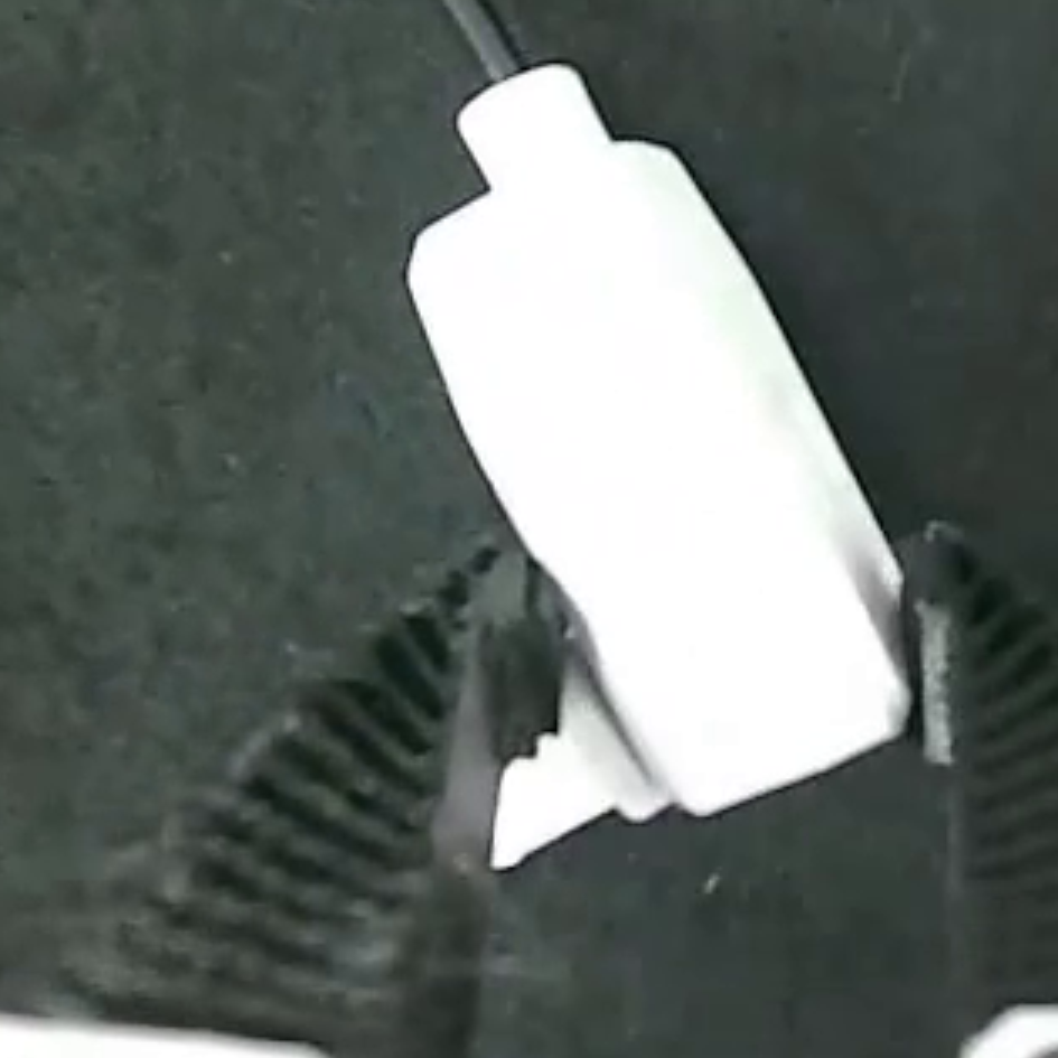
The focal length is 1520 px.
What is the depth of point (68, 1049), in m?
0.076
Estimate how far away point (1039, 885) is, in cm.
9.0
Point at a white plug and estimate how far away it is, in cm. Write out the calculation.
Position in the image: (656, 448)
Endpoints: (610, 139), (712, 809)
Span in pixels = √((712 − 610)² + (809 − 139)²) = 678 px
Physical span ≈ 5.3 cm
Distance = focal length × physical span / span in pixels = 1520 × 5.3 / 678 = 11.9 cm
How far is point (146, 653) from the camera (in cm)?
13.3
